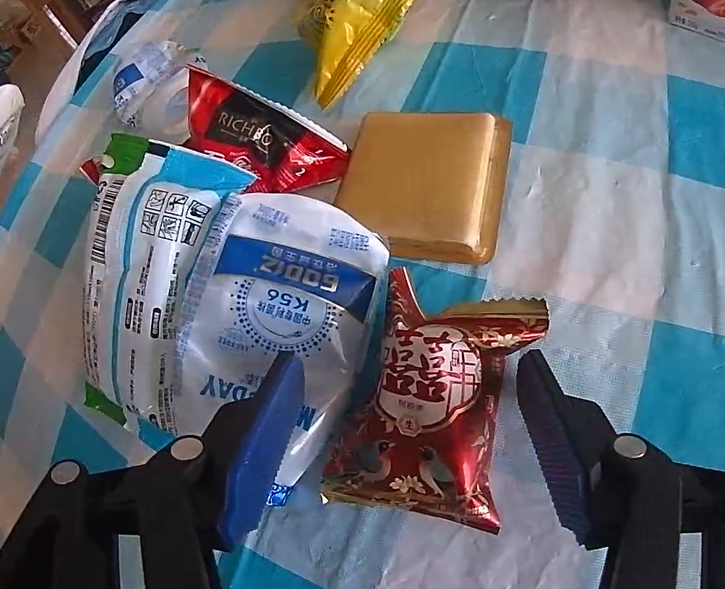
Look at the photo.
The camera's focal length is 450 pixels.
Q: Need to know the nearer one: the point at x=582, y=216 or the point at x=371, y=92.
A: point at x=582, y=216
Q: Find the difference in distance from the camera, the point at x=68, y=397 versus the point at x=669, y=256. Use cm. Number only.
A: 6.4
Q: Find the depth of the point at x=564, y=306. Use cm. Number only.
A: 12.7
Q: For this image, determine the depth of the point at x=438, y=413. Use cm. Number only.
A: 10.6
